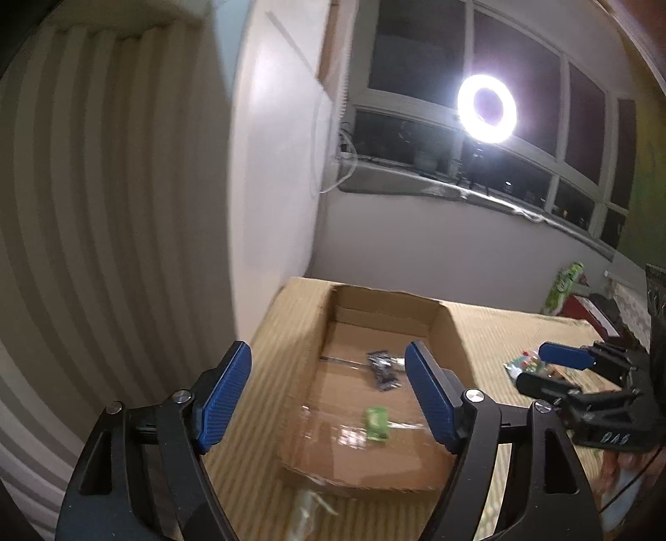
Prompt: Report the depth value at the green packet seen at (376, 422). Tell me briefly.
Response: It's about 21.6 centimetres away.

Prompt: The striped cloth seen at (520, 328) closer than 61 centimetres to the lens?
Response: Yes

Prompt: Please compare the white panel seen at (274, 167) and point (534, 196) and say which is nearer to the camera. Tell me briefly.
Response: The white panel seen at (274, 167), by the look of it.

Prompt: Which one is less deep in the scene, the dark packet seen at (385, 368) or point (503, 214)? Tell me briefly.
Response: Closer: the dark packet seen at (385, 368)

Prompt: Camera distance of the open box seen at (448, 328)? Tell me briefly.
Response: About 29.9 centimetres.

